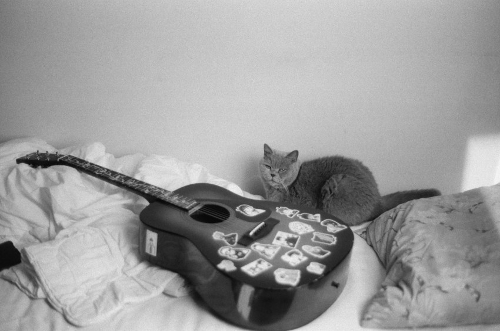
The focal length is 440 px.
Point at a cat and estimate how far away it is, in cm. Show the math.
Location: (329, 186)
Opposite edges: (260, 170), (439, 195)
Apparent span = √((439 − 260)² + (195 − 170)²) = 181 px
True span ≈ 57.8 cm
Depth = focal length × true span ÷ apparent span = 440 × 57.8 ÷ 181 = 140.5 cm
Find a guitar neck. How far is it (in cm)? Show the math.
Location: (114, 178)
Opposite edges: (19, 159), (197, 205)
Apparent span = √((197 − 19)² + (205 − 159)²) = 184 px
True span ≈ 52.3 cm
Depth = focal length × true span ÷ apparent span = 440 × 52.3 ÷ 184 = 125.1 cm
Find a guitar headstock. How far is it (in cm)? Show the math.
Location: (40, 159)
Opposite edges: (16, 160), (63, 155)
Apparent span = √((63 − 16)² + (160 − 155)²) = 47 px
True span ≈ 14.4 cm
Depth = focal length × true span ÷ apparent span = 440 × 14.4 ÷ 47 = 134.8 cm
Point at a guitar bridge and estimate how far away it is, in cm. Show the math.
Location: (258, 232)
Opposite edges: (239, 243), (277, 219)
Apparent span = √((277 − 239)² + (243 − 219)²) = 45 px
True span ≈ 10.9 cm
Depth = focal length × true span ÷ apparent span = 440 × 10.9 ÷ 45 = 106.6 cm
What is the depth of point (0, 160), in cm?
137.3
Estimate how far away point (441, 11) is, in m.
1.34
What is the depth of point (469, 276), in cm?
95.5
